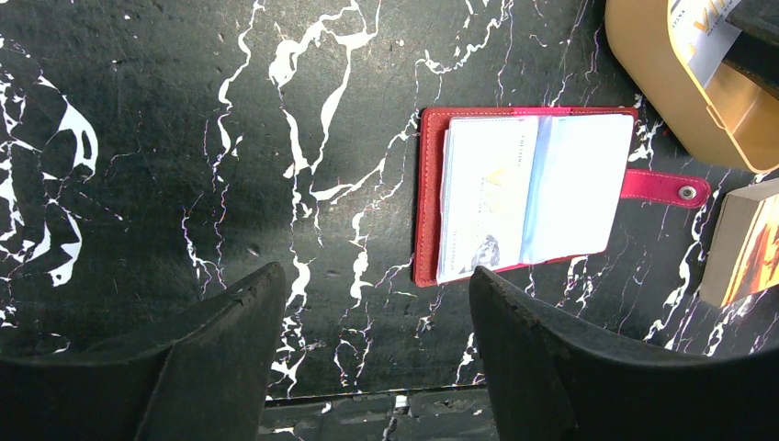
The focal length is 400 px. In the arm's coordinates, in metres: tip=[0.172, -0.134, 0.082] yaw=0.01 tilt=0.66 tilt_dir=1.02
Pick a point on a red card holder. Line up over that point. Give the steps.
Red card holder: at (671, 188)
Spot straight below the gripper: (328, 219)
Gap right in the image ≈ 0.235 m
Gap up in the image ≈ 0.002 m
Image right, in the arm's axes = (cos(yaw), sin(yaw)) = (cos(0.01), sin(0.01)) = (1.000, 0.010)
Image up, in the arm's axes = (-sin(yaw), cos(yaw)) = (-0.010, 1.000)
Move = gap right × image right + gap up × image up = 0.235 × (1.000, 0.010) + 0.002 × (-0.010, 1.000) = (0.235, 0.004) m
New position = tip + move = (0.172, -0.134) + (0.235, 0.004) = (0.407, -0.130) m
Distance to move = √(0.235² + 0.004²) = 0.235 m
Lined up before moving (within 0.02 m)? 0.235 ≥ 0.02, so no
